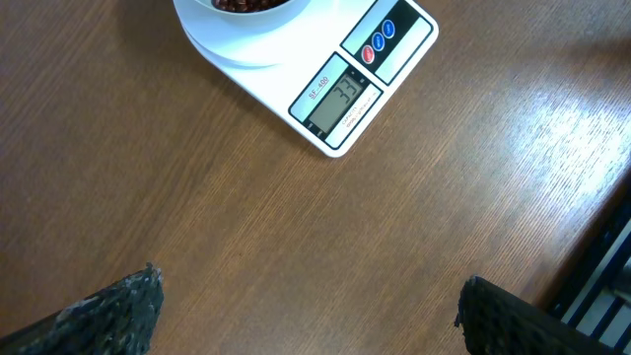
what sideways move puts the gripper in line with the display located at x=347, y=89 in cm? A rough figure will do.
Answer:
3 centimetres to the right
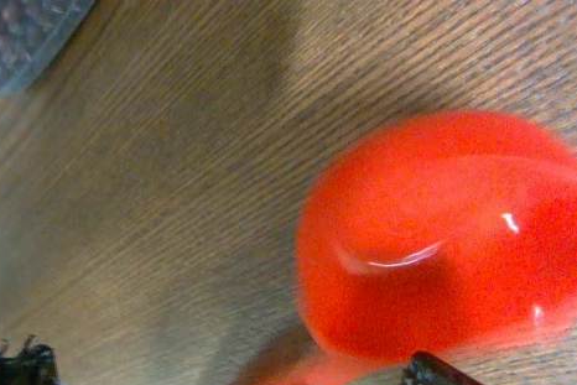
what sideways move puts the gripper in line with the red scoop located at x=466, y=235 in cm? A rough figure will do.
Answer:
6 centimetres to the right
